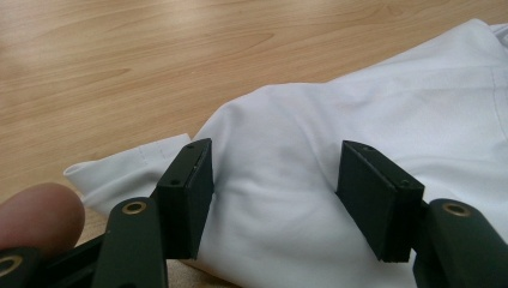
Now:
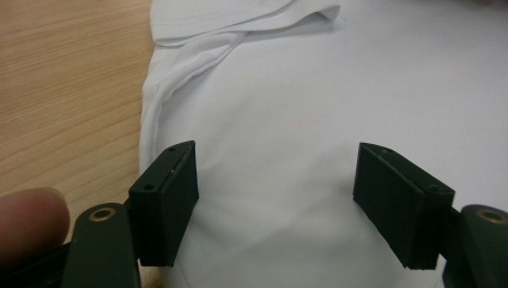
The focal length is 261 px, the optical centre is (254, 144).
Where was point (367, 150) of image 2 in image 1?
on the gripper
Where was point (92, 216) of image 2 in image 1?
on the gripper
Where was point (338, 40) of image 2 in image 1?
out of view
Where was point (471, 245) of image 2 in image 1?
on the gripper
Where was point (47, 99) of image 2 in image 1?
out of view
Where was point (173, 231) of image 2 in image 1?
on the gripper
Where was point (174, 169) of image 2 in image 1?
on the gripper
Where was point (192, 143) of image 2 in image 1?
on the gripper
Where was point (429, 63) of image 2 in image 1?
out of view
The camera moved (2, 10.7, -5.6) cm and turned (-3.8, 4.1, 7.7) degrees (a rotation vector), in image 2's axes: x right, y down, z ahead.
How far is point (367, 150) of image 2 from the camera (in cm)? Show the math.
In image 1: it moves with the camera, so can't triangulate
Estimated depth ≈ 8.6 cm
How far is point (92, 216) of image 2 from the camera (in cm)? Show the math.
In image 1: it moves with the camera, so can't triangulate
Estimated depth ≈ 6.3 cm
